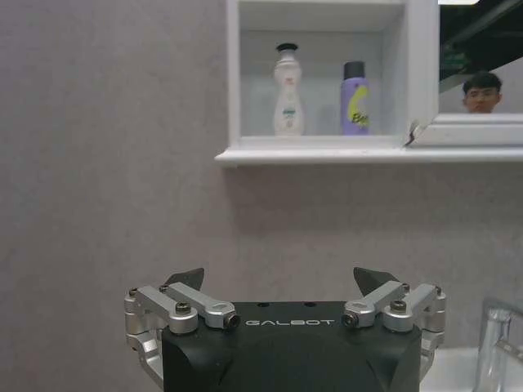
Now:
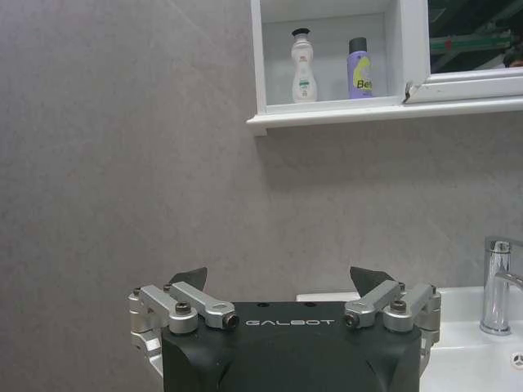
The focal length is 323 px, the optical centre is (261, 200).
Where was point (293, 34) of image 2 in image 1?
[278, 49]
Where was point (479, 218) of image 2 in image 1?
[472, 273]
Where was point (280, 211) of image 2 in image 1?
[251, 259]
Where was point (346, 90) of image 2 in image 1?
[337, 121]
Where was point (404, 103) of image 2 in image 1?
[406, 146]
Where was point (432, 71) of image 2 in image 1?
[440, 110]
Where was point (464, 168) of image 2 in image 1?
[460, 217]
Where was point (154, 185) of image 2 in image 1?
[92, 222]
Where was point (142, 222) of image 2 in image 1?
[75, 268]
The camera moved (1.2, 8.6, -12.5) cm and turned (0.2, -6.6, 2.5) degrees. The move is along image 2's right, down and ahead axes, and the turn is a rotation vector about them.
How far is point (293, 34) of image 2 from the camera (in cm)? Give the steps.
Match in image 1: (278, 49)
Lens distortion: small
Corrected for the turn = (278, 49) rotated by (-0.2, 6.6, -2.5) degrees = (309, 47)
Disparity in x = 309 − 293 = 16 px
Pixels from centre = 309 − 261 = 48 px
Depth = (focal length × move right − pixels from centre × move ahead) / disparity = (323 × 1.2 − 48 × (-12.5)) / 16 = (387.6 − (-600)) / 16 = 987.6 / 16 = 61.7 cm
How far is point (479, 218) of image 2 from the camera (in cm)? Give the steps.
Match in image 1: (472, 273)
Lens distortion: small
Corrected for the turn = (472, 273) rotated by (-0.2, 6.6, -2.5) degrees = (533, 270)
Disparity in x = 533 − 479 = 54 px
Pixels from centre = 533 − 261 = 272 px
Depth = (focal length × move right − pixels from centre × move ahead) / disparity = (323 × 1.2 − 272 × (-12.5)) / 54 = (387.6 − (-3400)) / 54 = 3787.6 / 54 = 70.1 cm
